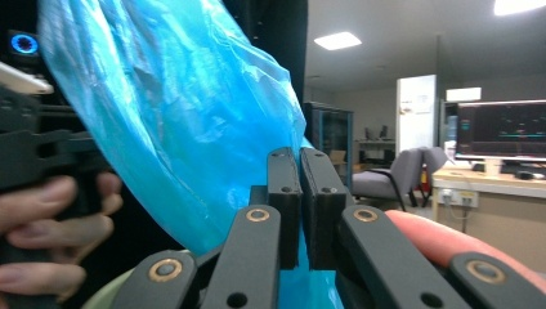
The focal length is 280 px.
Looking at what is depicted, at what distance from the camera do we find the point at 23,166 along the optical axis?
144mm

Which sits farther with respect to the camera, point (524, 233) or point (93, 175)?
point (524, 233)

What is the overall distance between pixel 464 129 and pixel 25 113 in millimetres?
2071

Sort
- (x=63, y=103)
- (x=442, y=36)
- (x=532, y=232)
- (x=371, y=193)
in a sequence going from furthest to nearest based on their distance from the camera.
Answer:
(x=442, y=36)
(x=371, y=193)
(x=532, y=232)
(x=63, y=103)

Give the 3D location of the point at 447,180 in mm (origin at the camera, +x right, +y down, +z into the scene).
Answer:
(917, 139, 1453)

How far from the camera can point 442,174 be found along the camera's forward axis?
1.52 meters

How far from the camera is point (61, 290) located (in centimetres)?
16.8

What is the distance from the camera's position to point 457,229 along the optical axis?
56.74 inches

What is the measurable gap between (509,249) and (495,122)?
0.75 meters

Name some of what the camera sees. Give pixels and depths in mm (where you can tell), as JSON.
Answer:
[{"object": "blue bag", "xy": [174, 110]}, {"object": "office chair", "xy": [398, 174], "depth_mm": 3304}]

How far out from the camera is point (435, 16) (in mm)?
3942

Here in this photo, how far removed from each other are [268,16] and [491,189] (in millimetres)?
1477

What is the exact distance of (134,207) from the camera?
3.916 feet

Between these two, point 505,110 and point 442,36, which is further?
point 442,36

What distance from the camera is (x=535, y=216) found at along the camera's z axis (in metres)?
1.26

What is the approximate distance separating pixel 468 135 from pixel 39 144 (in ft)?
6.82

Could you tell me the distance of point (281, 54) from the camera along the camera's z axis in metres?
1.55

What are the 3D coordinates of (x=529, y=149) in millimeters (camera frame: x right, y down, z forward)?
(1478, -25, 1593)
